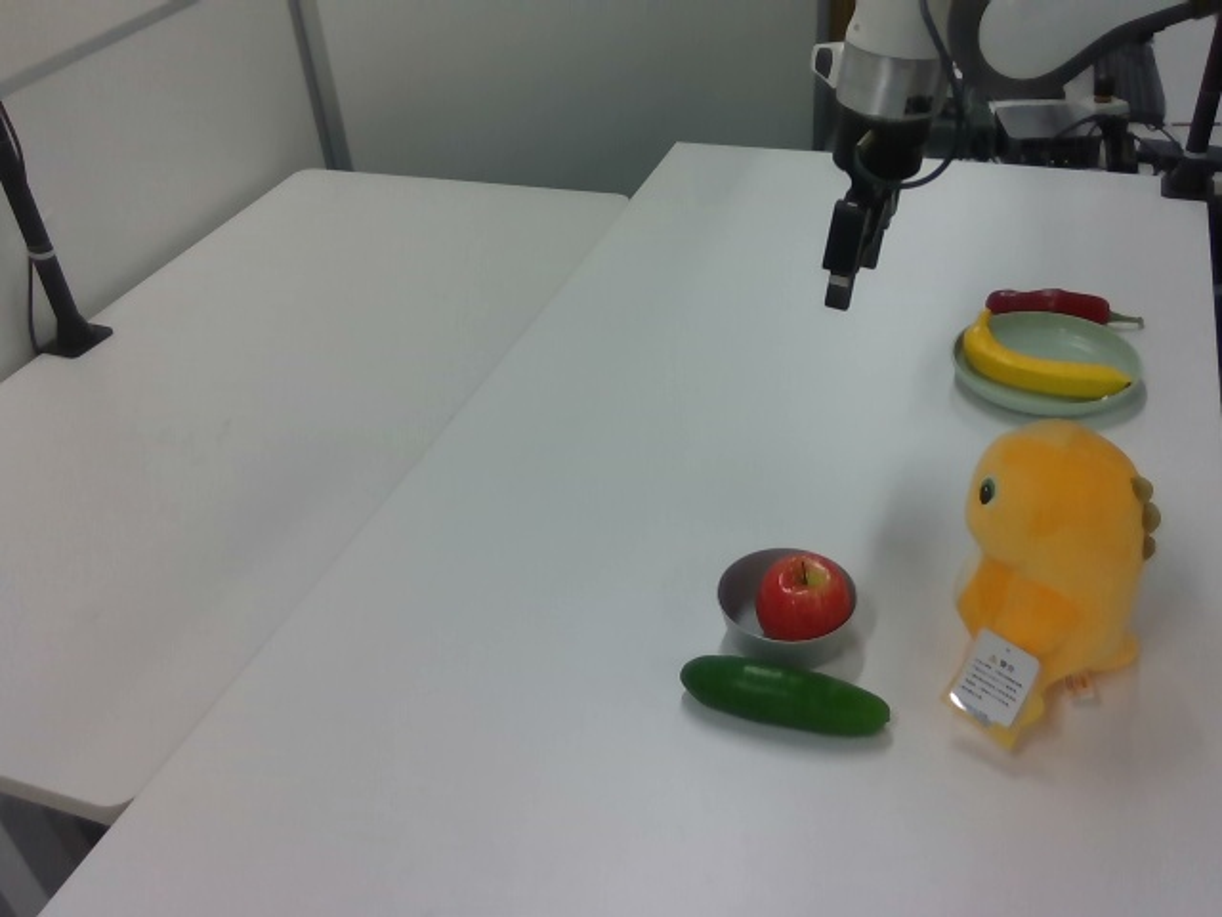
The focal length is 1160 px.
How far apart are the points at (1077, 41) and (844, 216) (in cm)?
23.0
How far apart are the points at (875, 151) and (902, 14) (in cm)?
11.1
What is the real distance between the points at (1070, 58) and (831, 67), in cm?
23.0
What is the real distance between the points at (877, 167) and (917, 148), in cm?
3.7
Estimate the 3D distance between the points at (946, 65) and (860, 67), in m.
0.07
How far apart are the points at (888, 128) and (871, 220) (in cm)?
7.9
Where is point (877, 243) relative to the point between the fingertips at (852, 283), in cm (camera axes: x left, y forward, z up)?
-2.6, 1.5, 4.0
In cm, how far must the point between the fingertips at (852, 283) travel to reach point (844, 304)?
5.1
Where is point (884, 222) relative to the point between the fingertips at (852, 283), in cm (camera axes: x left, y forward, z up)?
-2.8, -0.6, 5.5
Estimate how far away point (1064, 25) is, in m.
0.78
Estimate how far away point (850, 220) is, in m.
0.96
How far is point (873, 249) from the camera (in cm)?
108.9
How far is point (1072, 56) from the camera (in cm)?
79.5
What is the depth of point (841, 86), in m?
0.95
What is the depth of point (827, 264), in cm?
98.8
